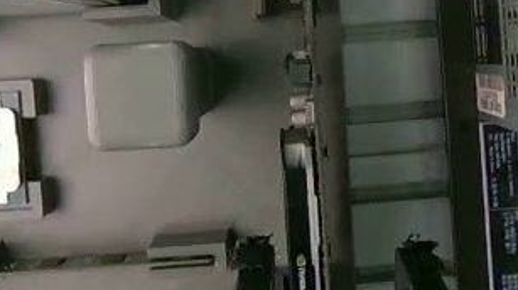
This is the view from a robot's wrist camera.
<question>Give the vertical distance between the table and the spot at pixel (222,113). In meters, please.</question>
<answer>0.000</answer>
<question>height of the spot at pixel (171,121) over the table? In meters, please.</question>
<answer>0.139</answer>
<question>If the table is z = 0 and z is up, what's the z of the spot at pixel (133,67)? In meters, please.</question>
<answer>0.140</answer>
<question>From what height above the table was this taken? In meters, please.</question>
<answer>0.317</answer>
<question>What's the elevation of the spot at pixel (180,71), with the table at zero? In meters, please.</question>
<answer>0.138</answer>
